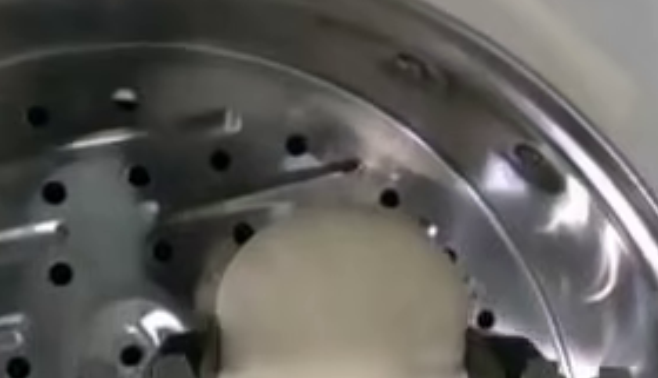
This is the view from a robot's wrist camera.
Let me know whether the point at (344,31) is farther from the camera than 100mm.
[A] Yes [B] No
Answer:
A
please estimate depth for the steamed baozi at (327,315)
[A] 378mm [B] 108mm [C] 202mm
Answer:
C
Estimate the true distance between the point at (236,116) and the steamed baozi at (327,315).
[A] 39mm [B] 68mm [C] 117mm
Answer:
B
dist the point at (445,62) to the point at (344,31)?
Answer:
27mm
